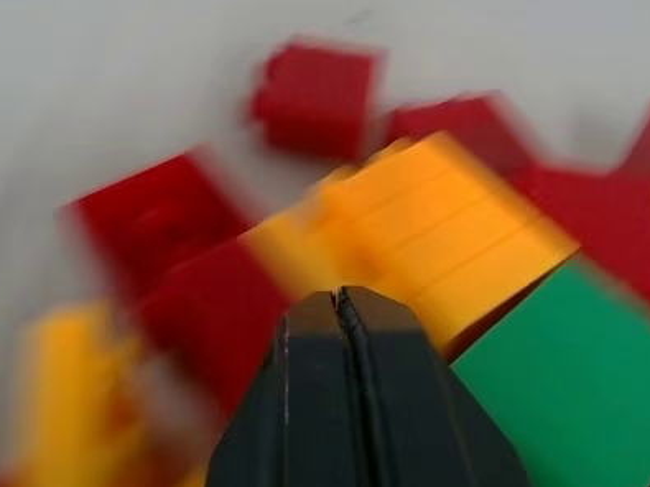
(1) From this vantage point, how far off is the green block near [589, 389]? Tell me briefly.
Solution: That's 9.8cm.
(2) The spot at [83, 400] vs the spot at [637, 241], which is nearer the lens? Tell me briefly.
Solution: The spot at [83, 400] is the nearer one.
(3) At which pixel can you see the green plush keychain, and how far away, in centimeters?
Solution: The camera can't see the green plush keychain from here.
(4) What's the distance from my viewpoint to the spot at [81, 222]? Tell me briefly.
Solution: 12.8cm, roughly.
